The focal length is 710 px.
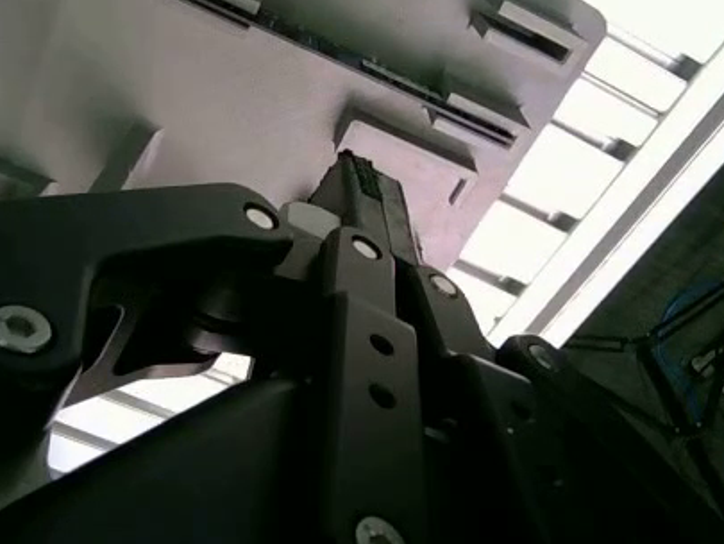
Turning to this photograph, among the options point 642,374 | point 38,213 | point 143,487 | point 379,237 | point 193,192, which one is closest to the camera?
point 143,487

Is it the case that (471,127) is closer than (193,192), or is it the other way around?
(193,192)

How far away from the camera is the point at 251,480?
7.3 centimetres

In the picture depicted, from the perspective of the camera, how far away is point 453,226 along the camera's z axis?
318 mm

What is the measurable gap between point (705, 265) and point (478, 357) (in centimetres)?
137.4

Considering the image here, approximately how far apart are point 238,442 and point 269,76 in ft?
0.732

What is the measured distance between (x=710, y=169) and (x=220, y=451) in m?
0.295

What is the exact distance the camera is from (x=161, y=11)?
0.856ft

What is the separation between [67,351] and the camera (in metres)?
0.072

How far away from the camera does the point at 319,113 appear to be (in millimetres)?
286

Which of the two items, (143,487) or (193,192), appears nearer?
(143,487)

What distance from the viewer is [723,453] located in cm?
115.7

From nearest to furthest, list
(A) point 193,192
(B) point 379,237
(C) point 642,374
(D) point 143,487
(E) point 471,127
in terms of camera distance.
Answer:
(D) point 143,487, (A) point 193,192, (B) point 379,237, (E) point 471,127, (C) point 642,374

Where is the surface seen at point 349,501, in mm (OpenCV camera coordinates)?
(-1, 22, 69)

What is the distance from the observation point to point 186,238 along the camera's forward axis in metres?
0.098

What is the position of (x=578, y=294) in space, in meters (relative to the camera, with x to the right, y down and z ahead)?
(0.103, 0.011, 0.349)

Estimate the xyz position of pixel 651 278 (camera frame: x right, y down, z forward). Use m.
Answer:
(0.534, 0.011, 1.353)

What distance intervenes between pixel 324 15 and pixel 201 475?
0.227m

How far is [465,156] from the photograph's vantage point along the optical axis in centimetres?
29.7

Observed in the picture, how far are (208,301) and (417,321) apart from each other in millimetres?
34

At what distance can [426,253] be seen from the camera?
0.325m

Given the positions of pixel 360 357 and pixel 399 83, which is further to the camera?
pixel 399 83

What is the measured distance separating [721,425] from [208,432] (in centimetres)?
131.6
